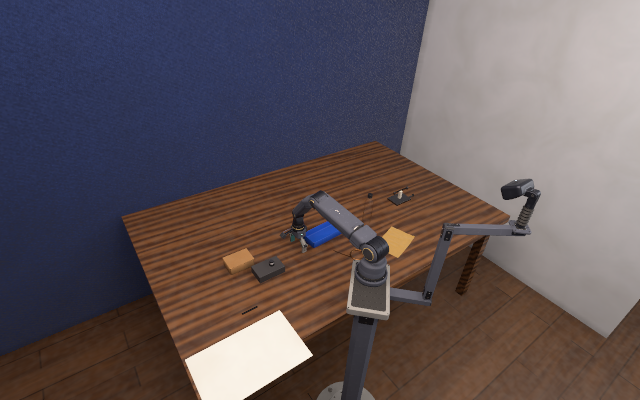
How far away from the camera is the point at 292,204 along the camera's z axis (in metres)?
2.245

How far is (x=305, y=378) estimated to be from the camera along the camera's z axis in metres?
2.091

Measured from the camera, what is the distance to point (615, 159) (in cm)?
206.5

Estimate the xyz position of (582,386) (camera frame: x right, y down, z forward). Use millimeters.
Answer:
(1561, 1109, 2127)

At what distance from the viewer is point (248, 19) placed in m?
2.000

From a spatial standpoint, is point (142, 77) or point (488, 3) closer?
point (142, 77)

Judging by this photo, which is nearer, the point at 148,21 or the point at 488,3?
the point at 148,21

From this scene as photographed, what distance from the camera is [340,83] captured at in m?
2.607

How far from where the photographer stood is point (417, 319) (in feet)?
8.090

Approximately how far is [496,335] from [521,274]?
0.643 m

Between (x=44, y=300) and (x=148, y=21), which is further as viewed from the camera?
(x=44, y=300)

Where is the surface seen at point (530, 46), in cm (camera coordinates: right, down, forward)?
(132.3, -96.4, 224.8)

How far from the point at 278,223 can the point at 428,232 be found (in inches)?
34.39

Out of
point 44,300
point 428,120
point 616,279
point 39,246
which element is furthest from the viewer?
point 428,120

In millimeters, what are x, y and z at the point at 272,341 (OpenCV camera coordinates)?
(-193, 575, 1453)

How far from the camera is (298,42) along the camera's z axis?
2.249 meters

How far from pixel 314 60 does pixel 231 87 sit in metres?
0.607

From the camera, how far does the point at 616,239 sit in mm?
2184

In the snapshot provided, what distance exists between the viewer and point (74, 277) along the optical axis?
2.146m

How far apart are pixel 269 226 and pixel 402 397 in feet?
4.030

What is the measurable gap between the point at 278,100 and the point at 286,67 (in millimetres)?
215

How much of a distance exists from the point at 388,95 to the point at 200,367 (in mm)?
2428

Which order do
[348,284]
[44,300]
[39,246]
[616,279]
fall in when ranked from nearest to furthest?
[348,284] → [39,246] → [44,300] → [616,279]
